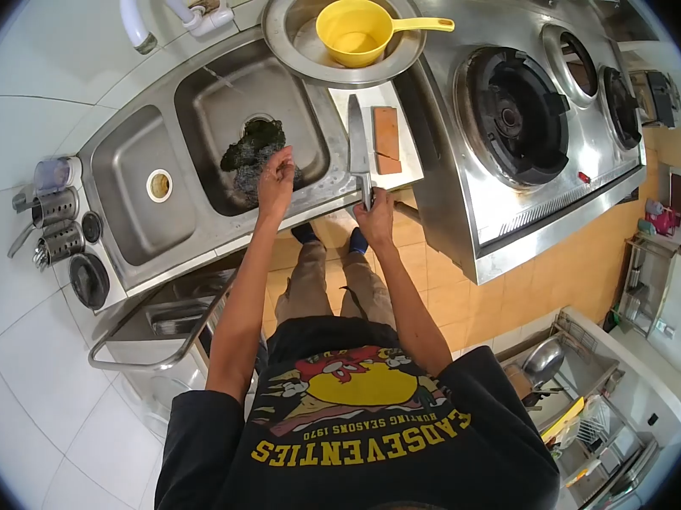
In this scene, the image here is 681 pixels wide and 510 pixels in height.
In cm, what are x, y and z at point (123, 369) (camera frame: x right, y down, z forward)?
(-78.5, 42.1, 63.2)

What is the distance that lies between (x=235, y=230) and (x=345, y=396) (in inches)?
18.50

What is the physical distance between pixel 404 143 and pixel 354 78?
209mm

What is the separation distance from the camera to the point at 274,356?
1.646 feet

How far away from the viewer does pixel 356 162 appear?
0.538 m

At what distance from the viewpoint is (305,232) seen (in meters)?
1.223

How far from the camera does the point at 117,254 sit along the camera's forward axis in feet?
1.888

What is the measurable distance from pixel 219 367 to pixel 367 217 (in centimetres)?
37.3

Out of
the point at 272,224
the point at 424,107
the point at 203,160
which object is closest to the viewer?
the point at 272,224

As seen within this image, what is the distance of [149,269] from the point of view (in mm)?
600

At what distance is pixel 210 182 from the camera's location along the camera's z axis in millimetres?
588

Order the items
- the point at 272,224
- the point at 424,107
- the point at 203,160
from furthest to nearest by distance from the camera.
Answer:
the point at 203,160 > the point at 424,107 > the point at 272,224

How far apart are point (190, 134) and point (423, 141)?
1.954ft

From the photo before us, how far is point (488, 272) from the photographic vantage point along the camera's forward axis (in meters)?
0.576

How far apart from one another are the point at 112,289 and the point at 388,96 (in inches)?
37.87

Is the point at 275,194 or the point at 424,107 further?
the point at 424,107

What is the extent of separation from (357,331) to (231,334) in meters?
0.261

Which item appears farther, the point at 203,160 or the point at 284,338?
the point at 203,160

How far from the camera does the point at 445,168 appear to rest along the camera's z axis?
0.542 m

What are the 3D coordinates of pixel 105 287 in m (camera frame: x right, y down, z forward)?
(-0.727, 0.102, 0.559)

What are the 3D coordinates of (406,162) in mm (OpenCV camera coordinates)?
(153, -213, 566)

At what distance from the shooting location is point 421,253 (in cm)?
137.8
